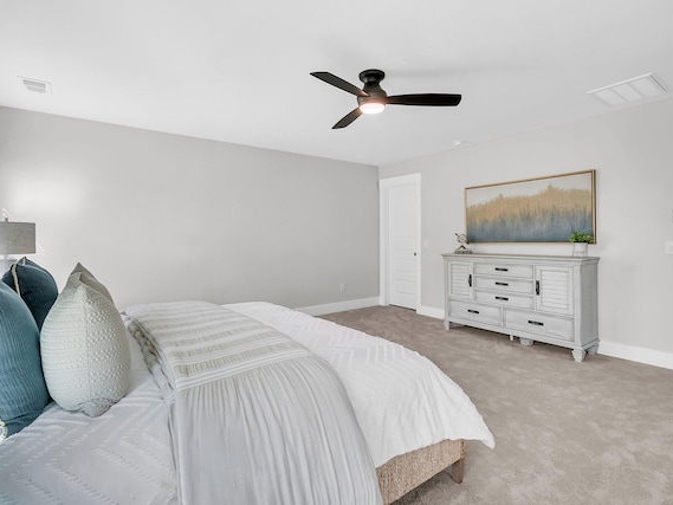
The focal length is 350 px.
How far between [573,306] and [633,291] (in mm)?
618

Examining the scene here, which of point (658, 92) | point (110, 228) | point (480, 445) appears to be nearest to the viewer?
point (480, 445)

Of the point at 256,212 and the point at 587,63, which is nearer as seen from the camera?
the point at 587,63

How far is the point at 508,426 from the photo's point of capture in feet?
7.30

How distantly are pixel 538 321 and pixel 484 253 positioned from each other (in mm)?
1149

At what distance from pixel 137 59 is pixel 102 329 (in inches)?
84.5

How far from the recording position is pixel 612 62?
2.50 m

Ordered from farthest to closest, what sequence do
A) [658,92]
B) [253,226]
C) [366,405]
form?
[253,226]
[658,92]
[366,405]

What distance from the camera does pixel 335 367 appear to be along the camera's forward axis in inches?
59.5

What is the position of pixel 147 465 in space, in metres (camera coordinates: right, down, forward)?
(-0.53, 0.59, 0.96)

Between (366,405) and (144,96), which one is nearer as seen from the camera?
(366,405)

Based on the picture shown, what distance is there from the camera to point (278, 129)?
3976 millimetres

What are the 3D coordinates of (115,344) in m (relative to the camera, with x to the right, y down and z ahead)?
(-0.75, 0.31, 1.17)

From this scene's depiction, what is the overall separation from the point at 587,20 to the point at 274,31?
1.86m

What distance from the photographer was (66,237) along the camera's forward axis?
3528mm

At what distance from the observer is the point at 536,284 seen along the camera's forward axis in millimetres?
3682

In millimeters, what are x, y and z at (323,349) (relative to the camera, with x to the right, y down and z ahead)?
(-64, 479, 1704)

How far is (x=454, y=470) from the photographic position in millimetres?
1734

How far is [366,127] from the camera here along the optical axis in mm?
3916

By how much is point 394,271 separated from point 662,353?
352 cm

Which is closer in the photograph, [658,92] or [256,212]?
[658,92]

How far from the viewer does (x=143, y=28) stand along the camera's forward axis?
82.3 inches

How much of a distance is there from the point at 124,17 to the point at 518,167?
13.5 ft
